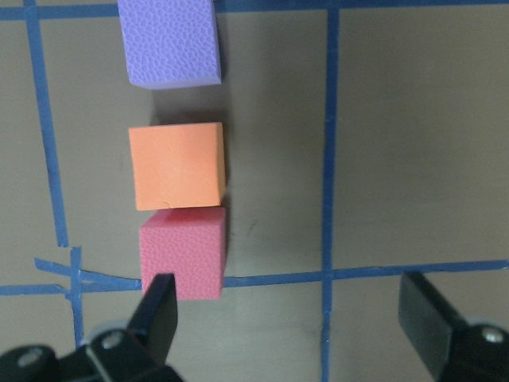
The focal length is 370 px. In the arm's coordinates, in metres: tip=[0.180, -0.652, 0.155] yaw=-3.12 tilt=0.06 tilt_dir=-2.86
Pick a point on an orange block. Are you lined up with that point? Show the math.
Orange block: at (177, 158)
Going straight down, the gripper lands at: (266, 195)
Offset right in the image ≈ -0.065 m
Offset up in the image ≈ 0.041 m
Image right, in the arm's axes = (cos(yaw), sin(yaw)) = (cos(-3.12), sin(-3.12)) = (-1.000, -0.022)
Image up, in the arm's axes = (-sin(yaw), cos(yaw)) = (0.022, -1.000)
Move = offset right × image right + offset up × image up = -0.065 × (-1.000, -0.022) + 0.041 × (0.022, -1.000) = (0.066, -0.040) m
New position = tip + move = (0.180, -0.652) + (0.066, -0.040) = (0.246, -0.692) m
Length of the move = √(0.066² + (-0.040)²) = 0.077 m
Lined up (within 0.02 m)? 0.077 ≥ 0.02, so no
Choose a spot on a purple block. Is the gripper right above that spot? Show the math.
Purple block: at (170, 35)
Going straight down, the gripper lands at: (266, 195)
Offset right in the image ≈ -0.064 m
Offset up in the image ≈ 0.122 m
Image right, in the arm's axes = (cos(yaw), sin(yaw)) = (cos(-3.12), sin(-3.12)) = (-1.000, -0.022)
Image up, in the arm's axes = (-sin(yaw), cos(yaw)) = (0.022, -1.000)
Move = offset right × image right + offset up × image up = -0.064 × (-1.000, -0.022) + 0.122 × (0.022, -1.000) = (0.067, -0.121) m
New position = tip + move = (0.180, -0.652) + (0.067, -0.121) = (0.247, -0.773) m
Length of the move = √(0.067² + (-0.121)²) = 0.138 m
Lined up (within 0.02 m)? 0.138 ≥ 0.02, so no
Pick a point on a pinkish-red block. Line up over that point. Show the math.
Pinkish-red block: at (183, 240)
Going straight down, the gripper lands at: (266, 195)
Offset right in the image ≈ -0.066 m
Offset up in the image ≈ -0.021 m
Image right, in the arm's axes = (cos(yaw), sin(yaw)) = (cos(-3.12), sin(-3.12)) = (-1.000, -0.022)
Image up, in the arm's axes = (-sin(yaw), cos(yaw)) = (0.022, -1.000)
Move = offset right × image right + offset up × image up = -0.066 × (-1.000, -0.022) + (-0.021) × (0.022, -1.000) = (0.066, 0.022) m
New position = tip + move = (0.180, -0.652) + (0.066, 0.022) = (0.246, -0.630) m
Length of the move = √(0.066² + 0.022²) = 0.070 m
Already lined up (within 0.02 m)? 0.070 ≥ 0.02, so no
